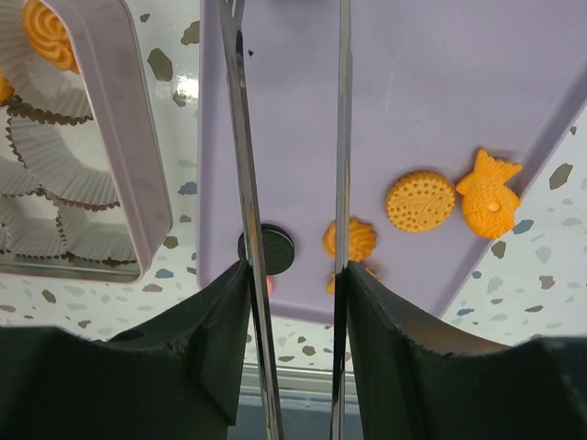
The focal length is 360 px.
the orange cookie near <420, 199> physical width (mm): 46
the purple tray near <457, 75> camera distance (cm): 20.9
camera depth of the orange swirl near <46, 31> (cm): 19.2
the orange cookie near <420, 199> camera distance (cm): 24.9
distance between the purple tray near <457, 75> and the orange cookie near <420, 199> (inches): 3.2
